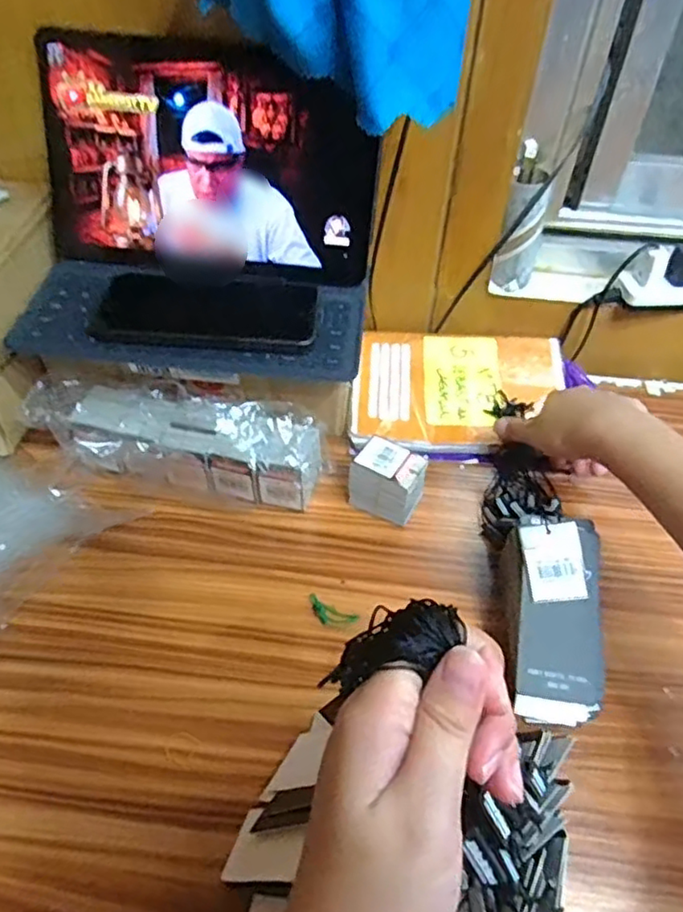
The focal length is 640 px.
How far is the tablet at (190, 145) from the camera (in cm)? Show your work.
Edge pixels: (46, 141), (377, 174)
Physical size ≈ 26.8 cm
Apparent size = √((377 − 46)² + (174 − 141)²) = 333 px
Distance = focal length × physical size ÷ apparent size = 640 × 26.8 ÷ 333 = 51.5 cm
